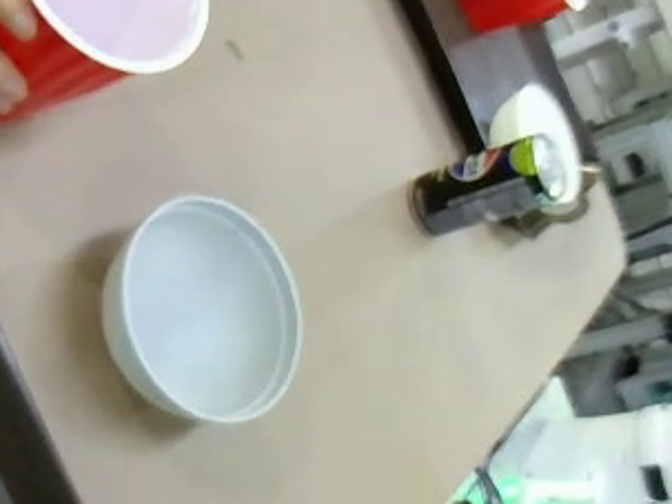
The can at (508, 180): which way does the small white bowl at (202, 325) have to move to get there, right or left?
right

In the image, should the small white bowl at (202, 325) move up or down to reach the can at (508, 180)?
up

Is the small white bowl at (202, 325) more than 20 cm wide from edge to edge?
no

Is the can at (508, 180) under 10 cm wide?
yes

